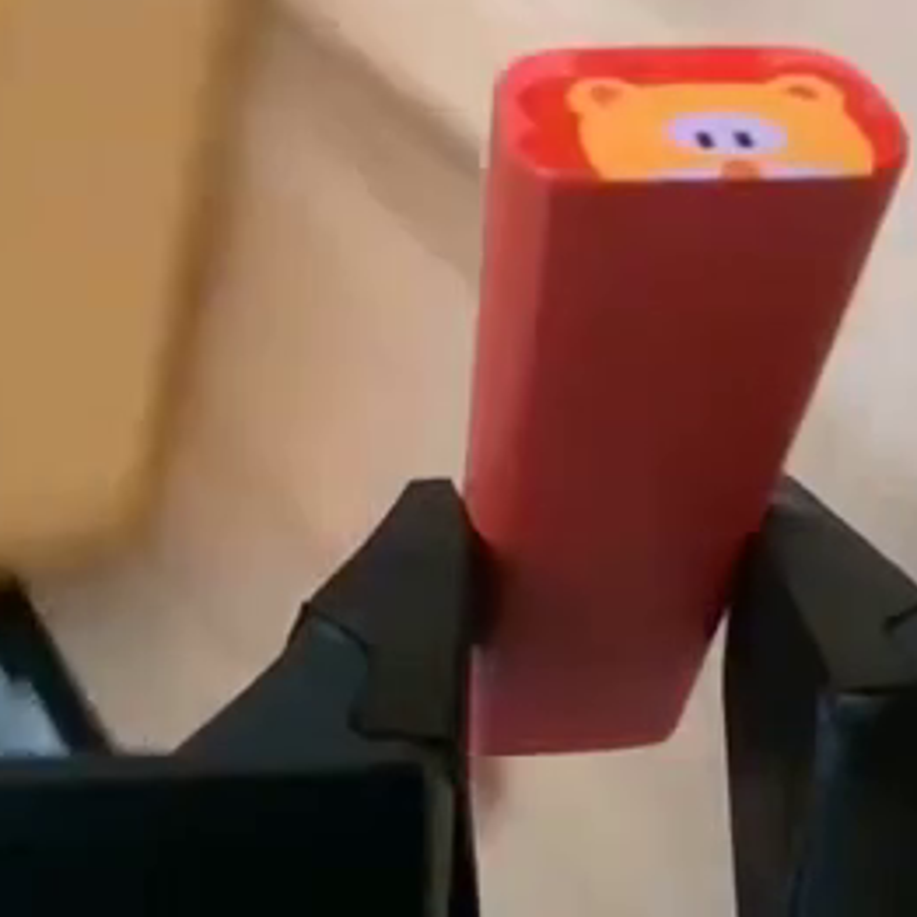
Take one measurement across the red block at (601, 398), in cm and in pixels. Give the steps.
Real size ~ 2.4 cm
Edge pixels: (473, 388), (800, 414)
Size in the image = sqrt((800 - 473)**2 + (414 - 388)**2) = 328 px
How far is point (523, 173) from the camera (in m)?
0.067
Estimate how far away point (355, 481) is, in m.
0.252
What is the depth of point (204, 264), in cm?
28.8
